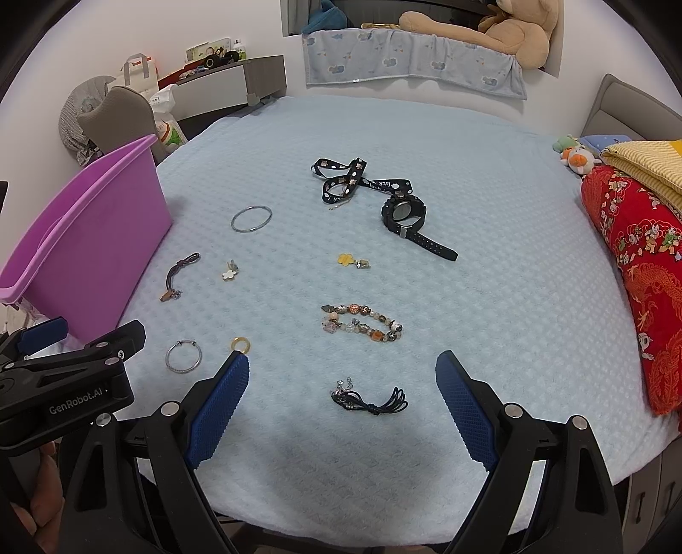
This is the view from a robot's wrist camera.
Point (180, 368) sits 25 cm from the camera.
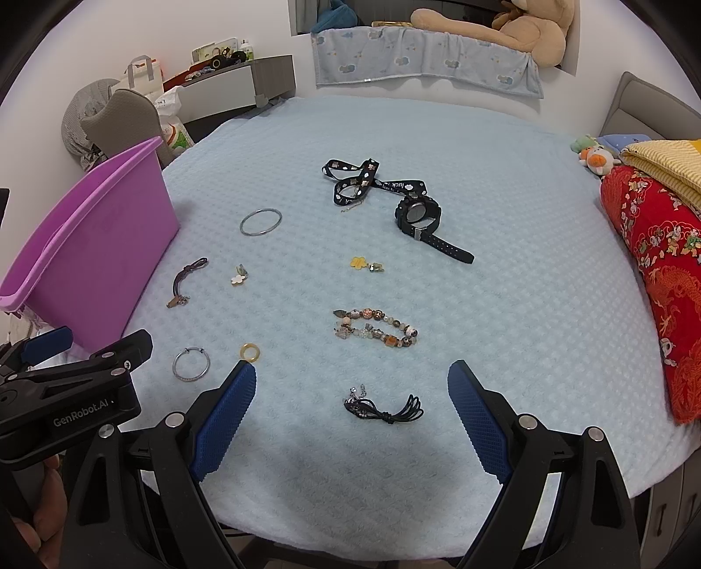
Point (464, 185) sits 47 cm from the camera.
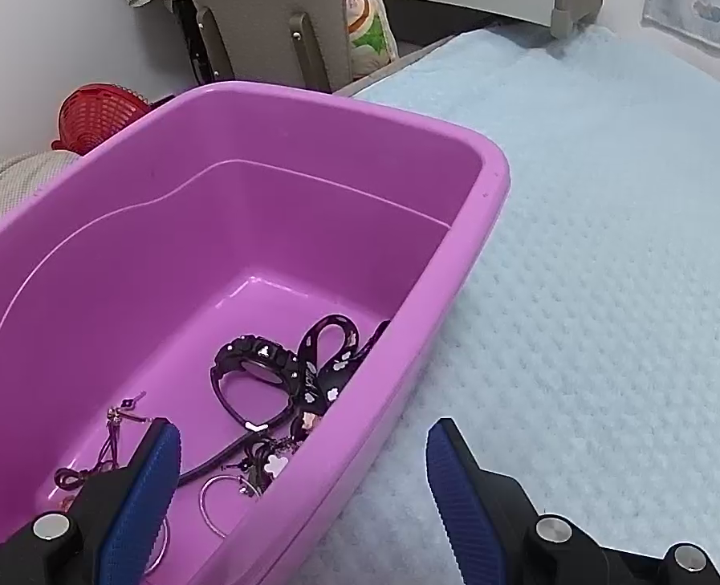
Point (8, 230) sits 24 cm from the camera.
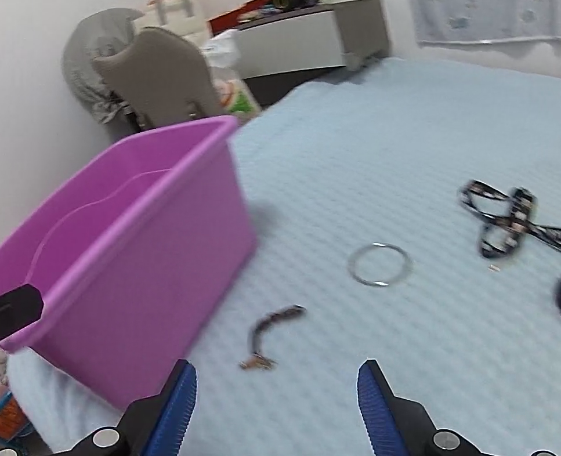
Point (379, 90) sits 94 cm from the camera.
